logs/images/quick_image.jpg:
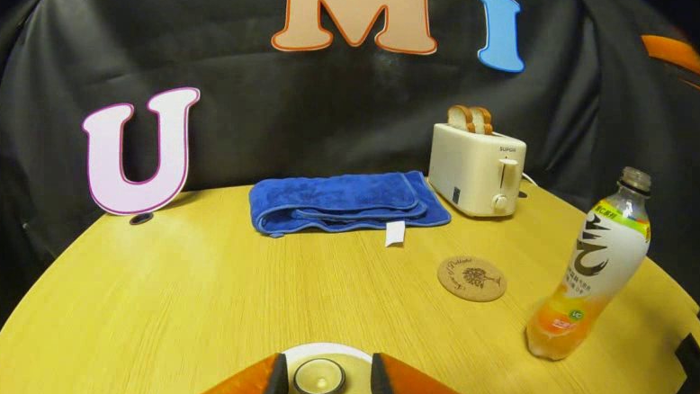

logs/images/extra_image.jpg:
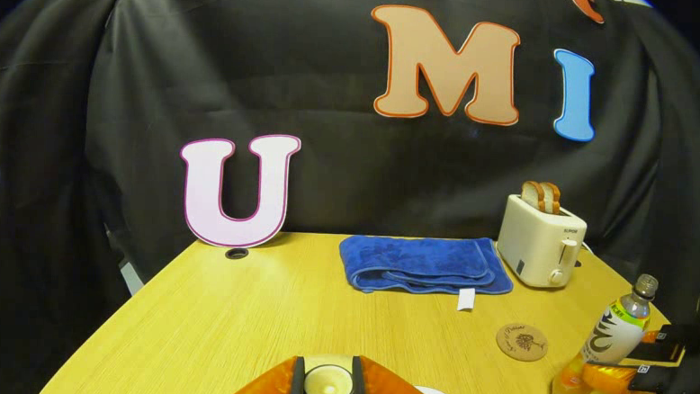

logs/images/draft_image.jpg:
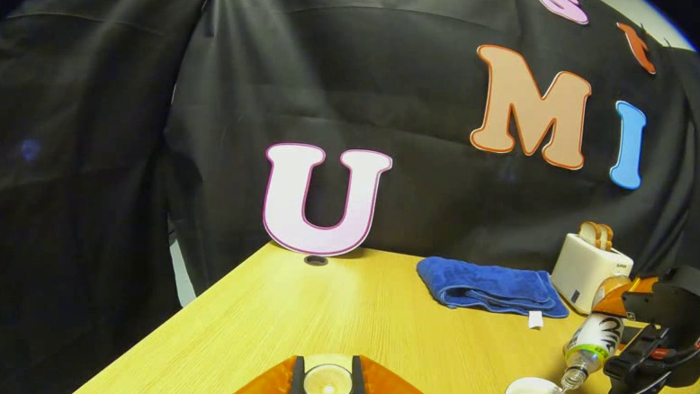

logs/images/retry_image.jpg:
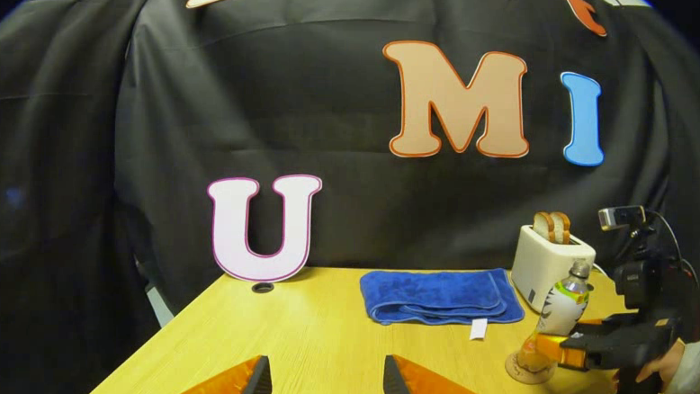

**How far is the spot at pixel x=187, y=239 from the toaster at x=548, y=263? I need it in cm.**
roughly 88.3 cm

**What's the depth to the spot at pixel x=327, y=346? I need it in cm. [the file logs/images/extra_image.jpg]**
roughly 32.9 cm

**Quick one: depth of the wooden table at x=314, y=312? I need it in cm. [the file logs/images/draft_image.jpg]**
roughly 39.8 cm

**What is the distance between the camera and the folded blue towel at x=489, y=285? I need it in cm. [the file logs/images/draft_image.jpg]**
roughly 51.1 cm

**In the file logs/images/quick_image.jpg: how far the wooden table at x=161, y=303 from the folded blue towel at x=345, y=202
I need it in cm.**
roughly 32.7 cm

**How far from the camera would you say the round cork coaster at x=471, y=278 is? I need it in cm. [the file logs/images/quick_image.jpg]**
roughly 31.8 cm

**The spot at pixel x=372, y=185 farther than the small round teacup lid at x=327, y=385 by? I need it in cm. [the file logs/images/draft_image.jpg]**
roughly 56.9 cm

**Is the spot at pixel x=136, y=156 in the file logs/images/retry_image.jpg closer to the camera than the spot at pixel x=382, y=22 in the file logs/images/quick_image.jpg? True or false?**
false

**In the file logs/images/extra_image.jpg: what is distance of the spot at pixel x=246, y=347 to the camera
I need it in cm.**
roughly 31.1 cm

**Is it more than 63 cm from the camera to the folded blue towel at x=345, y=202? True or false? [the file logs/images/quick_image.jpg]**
false

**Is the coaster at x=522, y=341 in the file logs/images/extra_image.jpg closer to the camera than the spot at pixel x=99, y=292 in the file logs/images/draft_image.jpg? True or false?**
true

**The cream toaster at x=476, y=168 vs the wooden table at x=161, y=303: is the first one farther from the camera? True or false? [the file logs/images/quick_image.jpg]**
true

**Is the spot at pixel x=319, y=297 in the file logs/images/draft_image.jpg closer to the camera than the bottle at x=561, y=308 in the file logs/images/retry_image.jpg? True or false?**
false

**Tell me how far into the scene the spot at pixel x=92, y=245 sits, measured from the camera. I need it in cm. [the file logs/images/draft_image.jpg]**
roughly 44.0 cm

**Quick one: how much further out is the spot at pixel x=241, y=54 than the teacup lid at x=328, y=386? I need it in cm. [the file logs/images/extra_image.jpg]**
roughly 44.6 cm

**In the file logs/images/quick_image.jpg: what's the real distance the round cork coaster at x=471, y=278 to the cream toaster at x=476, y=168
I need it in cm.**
roughly 21.1 cm

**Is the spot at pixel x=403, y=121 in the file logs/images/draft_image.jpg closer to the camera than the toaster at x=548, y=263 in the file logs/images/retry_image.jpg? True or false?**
false

